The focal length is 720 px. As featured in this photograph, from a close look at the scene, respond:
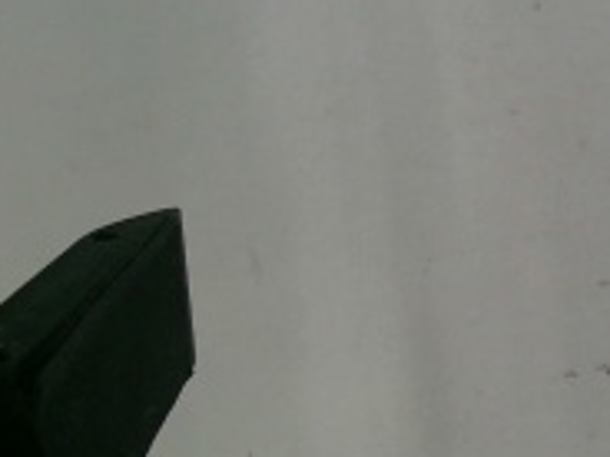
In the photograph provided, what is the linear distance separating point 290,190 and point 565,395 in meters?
0.109

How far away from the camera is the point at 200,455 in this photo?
233 mm

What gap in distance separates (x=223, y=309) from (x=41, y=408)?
6.39 inches

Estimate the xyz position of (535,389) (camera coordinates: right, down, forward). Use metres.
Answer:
(0.073, 0.051, 0.223)

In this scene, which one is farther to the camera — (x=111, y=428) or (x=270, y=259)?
(x=270, y=259)

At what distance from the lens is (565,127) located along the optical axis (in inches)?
8.65

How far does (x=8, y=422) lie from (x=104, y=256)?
0.025m

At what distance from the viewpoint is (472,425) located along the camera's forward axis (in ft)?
0.739

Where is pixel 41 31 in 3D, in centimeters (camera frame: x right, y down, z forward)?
(-7.9, -6.1, 23.3)

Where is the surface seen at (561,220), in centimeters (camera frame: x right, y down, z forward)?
(8.2, -0.3, 22.1)

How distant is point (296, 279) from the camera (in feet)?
0.750

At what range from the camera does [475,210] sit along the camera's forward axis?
223 millimetres

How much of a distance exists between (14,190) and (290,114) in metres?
0.087

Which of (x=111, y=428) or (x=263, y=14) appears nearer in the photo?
(x=111, y=428)

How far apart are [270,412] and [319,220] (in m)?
0.062

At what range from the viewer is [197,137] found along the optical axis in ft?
0.754

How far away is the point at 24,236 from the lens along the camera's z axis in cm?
23.5

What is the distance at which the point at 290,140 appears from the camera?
0.746 ft

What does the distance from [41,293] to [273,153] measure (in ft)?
0.495

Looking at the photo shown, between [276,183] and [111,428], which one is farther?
[276,183]

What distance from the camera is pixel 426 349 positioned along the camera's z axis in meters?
0.226
